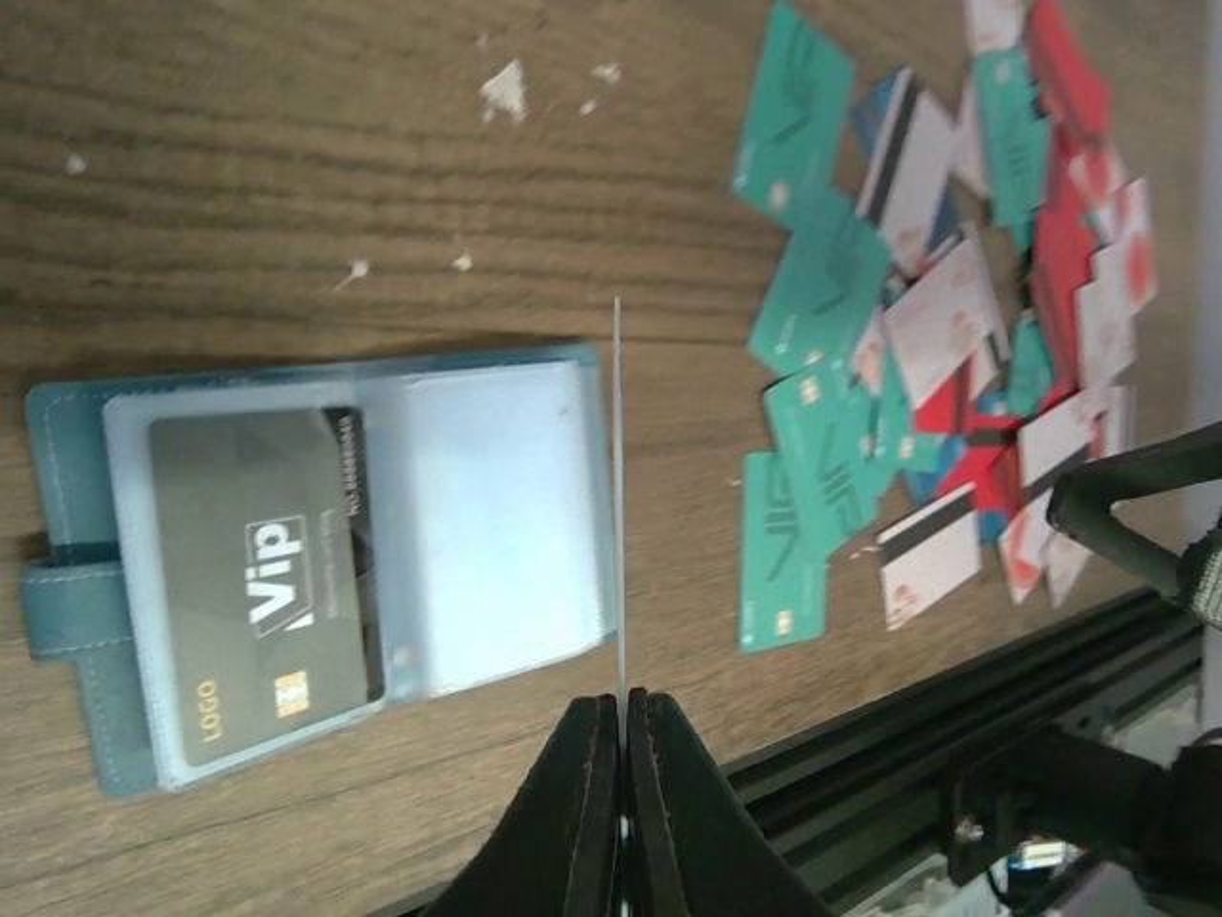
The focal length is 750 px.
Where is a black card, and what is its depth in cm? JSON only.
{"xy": [260, 491], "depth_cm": 18.9}
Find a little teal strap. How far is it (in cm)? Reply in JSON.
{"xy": [73, 606], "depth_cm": 16.9}
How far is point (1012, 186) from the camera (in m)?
0.419
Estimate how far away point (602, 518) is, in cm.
25.3
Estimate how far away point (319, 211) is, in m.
0.209
